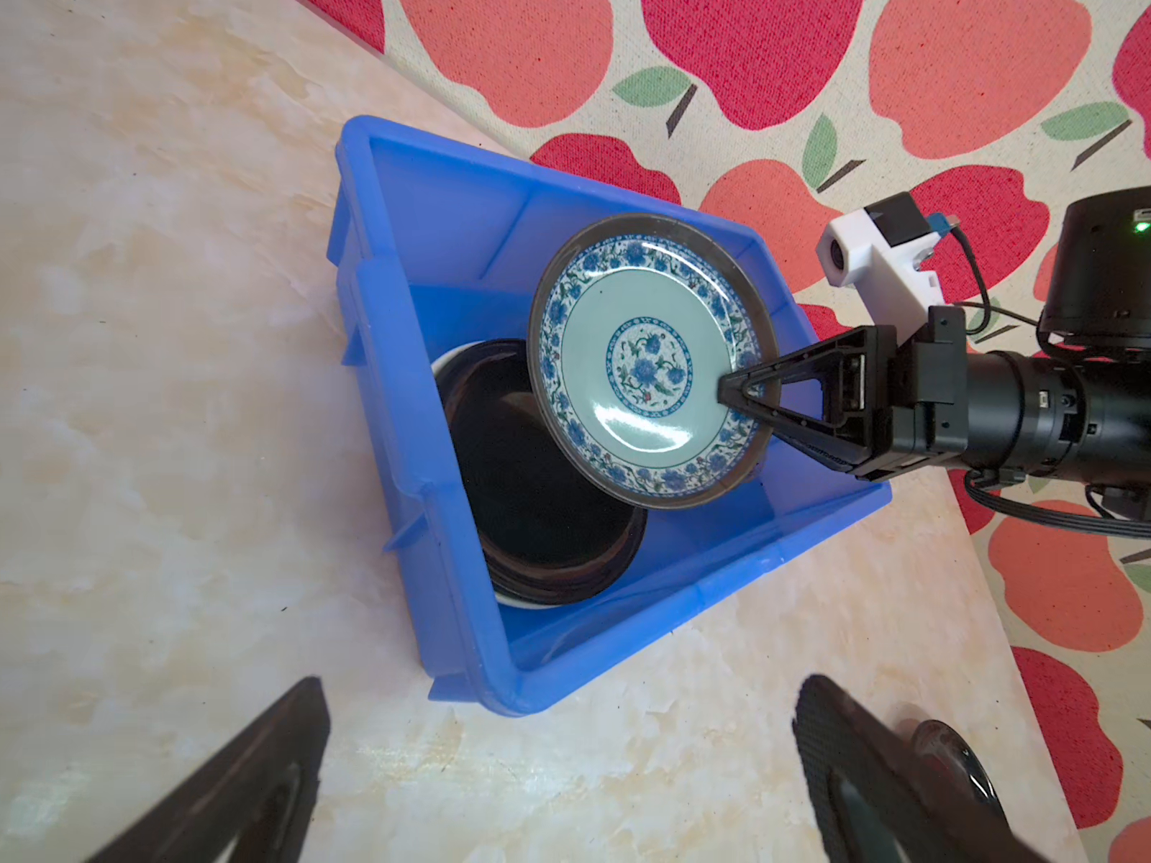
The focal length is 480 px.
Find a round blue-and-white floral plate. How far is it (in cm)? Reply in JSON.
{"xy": [649, 316], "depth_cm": 28.3}
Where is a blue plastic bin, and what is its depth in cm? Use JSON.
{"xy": [452, 226], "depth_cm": 28.2}
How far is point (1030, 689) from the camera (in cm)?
63.8
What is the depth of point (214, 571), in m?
0.203
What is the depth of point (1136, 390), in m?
0.217
